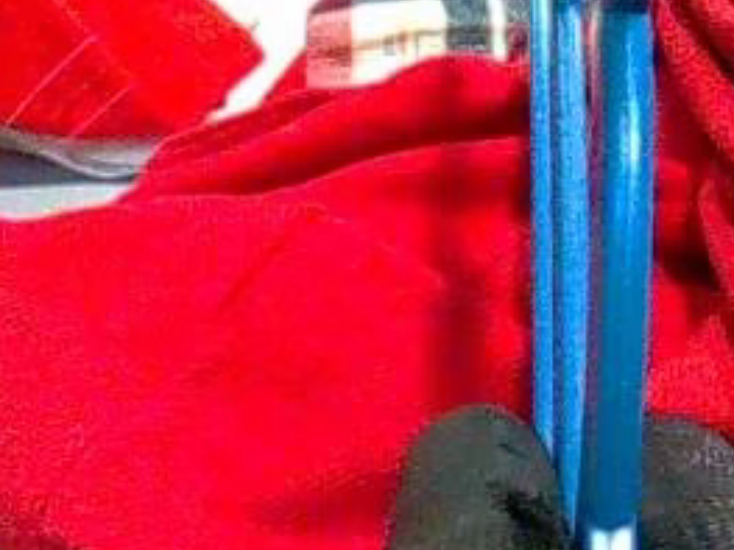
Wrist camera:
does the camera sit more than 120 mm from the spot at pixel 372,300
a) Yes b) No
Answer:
a) Yes
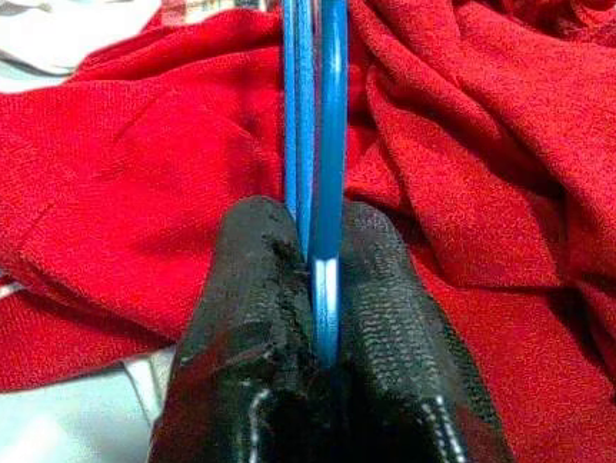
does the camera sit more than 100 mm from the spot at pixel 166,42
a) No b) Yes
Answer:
b) Yes
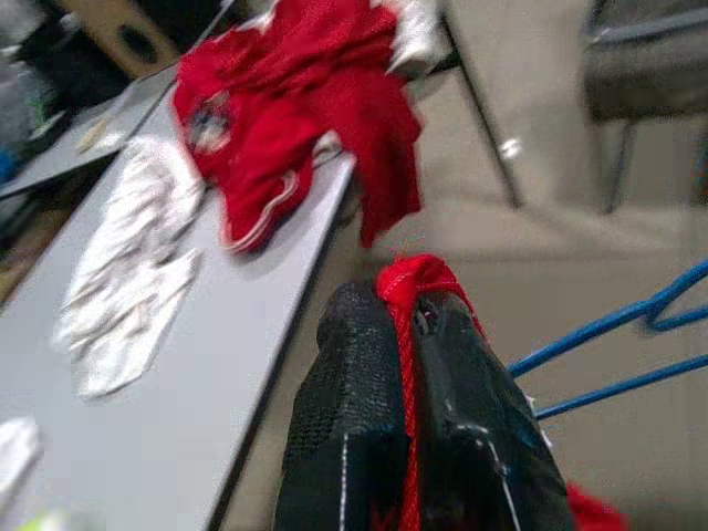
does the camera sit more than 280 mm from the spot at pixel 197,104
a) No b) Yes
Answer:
b) Yes
